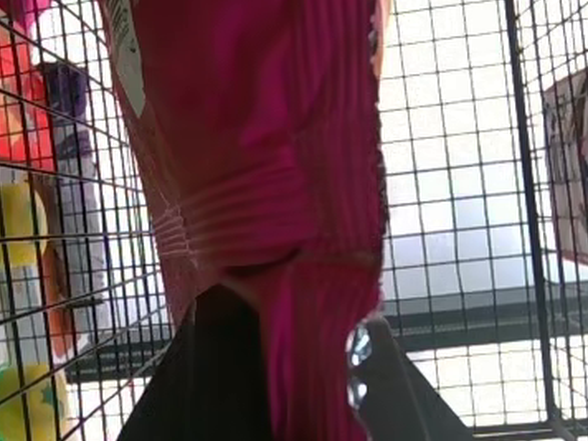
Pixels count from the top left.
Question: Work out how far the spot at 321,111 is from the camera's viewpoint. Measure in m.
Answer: 0.066

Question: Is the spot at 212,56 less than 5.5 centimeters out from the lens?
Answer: no

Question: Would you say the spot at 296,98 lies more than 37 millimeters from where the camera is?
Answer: yes

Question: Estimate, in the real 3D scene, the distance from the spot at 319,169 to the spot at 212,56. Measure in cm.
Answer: 2.0

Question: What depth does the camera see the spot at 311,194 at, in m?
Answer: 0.066

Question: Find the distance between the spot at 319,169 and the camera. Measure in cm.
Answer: 6.5

